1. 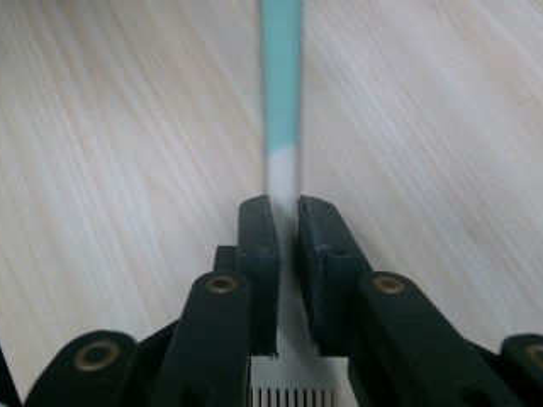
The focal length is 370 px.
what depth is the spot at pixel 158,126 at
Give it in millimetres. About 123 mm
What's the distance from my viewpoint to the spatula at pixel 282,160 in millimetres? About 118 mm
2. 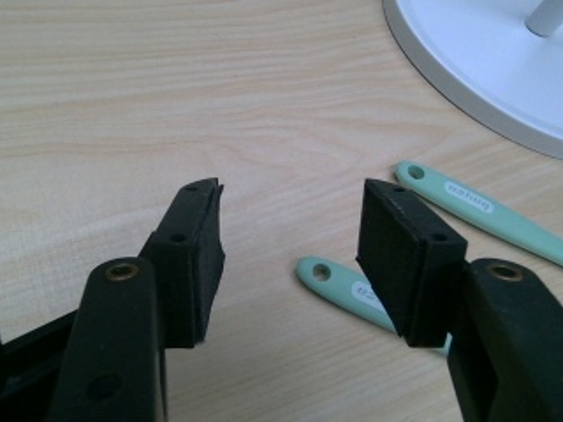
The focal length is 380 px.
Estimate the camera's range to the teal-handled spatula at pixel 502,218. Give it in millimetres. About 176 mm
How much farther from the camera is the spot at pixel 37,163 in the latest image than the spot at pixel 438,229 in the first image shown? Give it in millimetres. 35 mm
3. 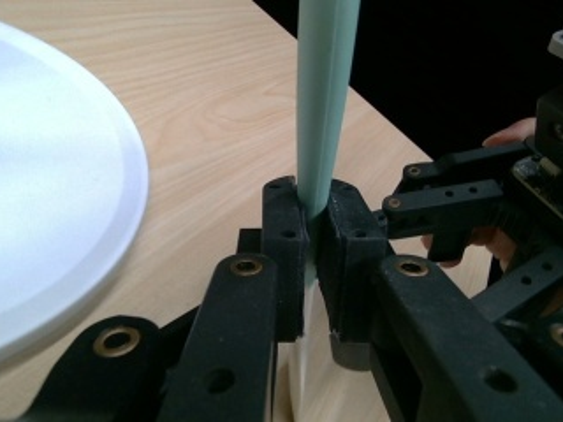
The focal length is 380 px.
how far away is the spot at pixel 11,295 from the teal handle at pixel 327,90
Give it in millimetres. About 144 mm
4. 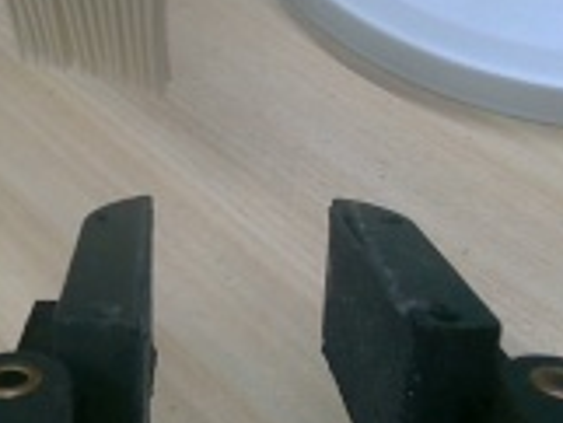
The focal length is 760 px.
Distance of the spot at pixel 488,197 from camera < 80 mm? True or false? False
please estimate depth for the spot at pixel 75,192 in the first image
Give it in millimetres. About 120 mm
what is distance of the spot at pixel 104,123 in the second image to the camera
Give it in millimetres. About 163 mm
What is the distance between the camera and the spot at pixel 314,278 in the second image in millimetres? About 144 mm
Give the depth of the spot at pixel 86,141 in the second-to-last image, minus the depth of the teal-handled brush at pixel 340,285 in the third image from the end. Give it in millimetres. 62 mm
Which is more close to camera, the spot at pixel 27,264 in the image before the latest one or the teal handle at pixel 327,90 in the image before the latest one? The teal handle at pixel 327,90 in the image before the latest one
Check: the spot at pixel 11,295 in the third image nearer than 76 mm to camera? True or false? False
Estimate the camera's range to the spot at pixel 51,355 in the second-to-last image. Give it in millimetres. About 149 mm
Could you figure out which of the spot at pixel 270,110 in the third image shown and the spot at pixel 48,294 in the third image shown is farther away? The spot at pixel 270,110 in the third image shown
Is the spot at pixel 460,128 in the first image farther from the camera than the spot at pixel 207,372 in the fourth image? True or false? False
